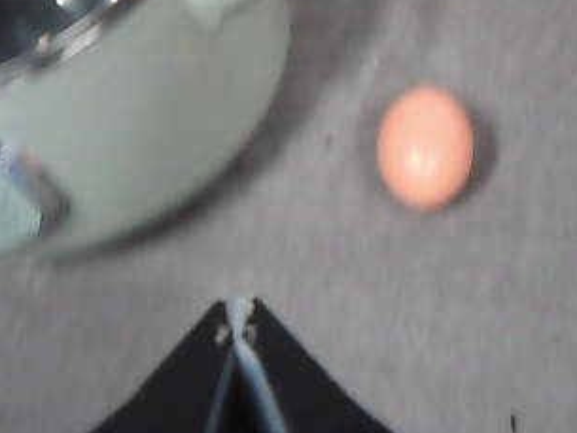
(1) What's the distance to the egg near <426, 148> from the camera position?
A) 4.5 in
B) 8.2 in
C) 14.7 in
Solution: C
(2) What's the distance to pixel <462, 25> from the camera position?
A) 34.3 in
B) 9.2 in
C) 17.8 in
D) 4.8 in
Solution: C
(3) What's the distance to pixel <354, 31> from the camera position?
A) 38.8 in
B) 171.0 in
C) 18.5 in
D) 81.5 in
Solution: C
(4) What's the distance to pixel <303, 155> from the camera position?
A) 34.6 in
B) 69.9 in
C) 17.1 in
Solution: C
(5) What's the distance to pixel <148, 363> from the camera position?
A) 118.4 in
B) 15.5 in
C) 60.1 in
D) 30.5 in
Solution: B
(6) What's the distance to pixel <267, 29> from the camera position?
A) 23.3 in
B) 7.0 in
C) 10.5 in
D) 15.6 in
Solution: D
